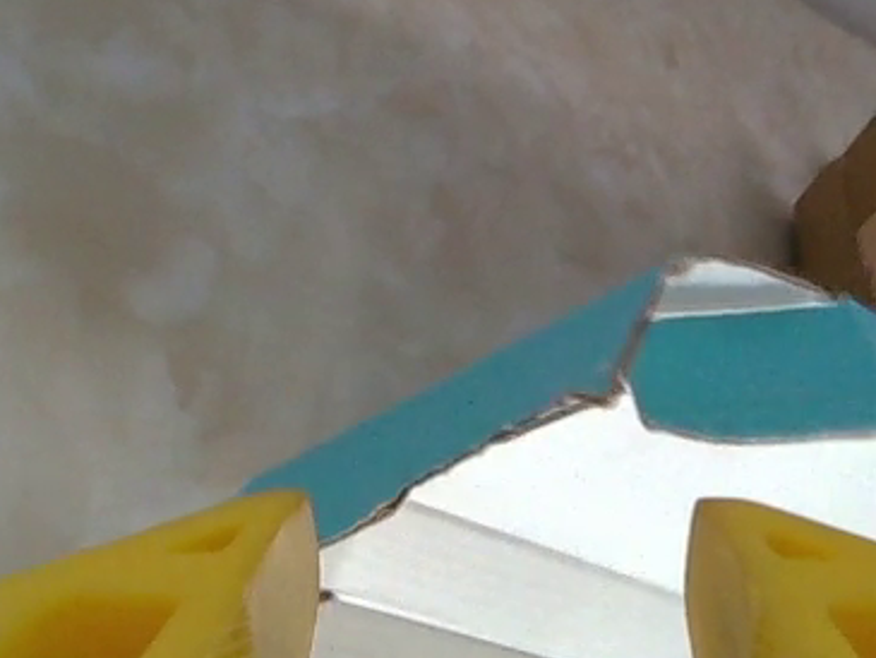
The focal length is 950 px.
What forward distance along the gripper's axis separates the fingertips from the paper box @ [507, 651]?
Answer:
10.6cm.
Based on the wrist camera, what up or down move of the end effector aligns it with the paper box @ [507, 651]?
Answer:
Down by 15.1cm.
